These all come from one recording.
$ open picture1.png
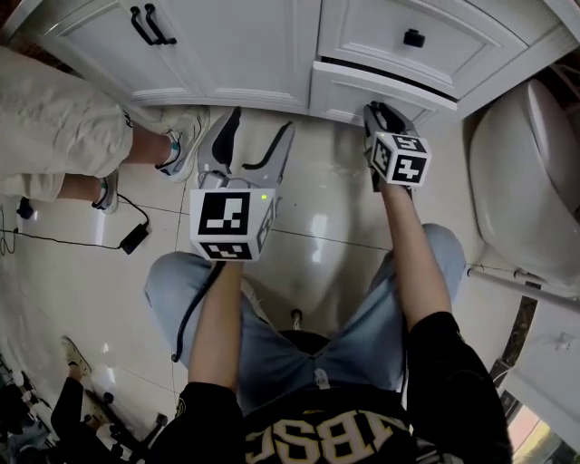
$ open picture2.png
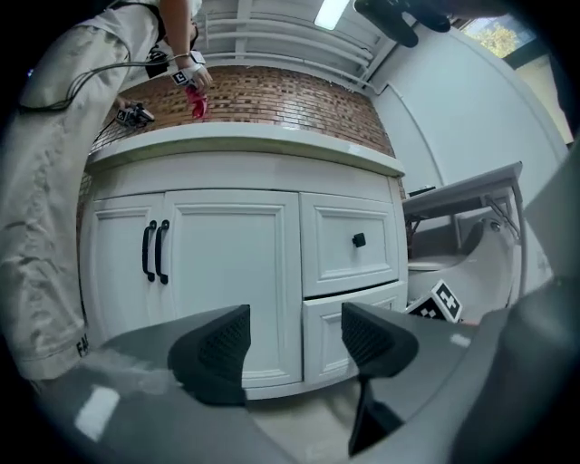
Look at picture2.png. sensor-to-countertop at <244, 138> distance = 23.5 centimeters.
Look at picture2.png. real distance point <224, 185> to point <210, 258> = 14.7 centimeters.
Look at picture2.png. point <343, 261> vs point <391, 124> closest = Point <343, 261>.
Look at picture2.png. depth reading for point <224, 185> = 25.2 centimeters.
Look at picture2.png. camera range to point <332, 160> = 30.7 centimeters.
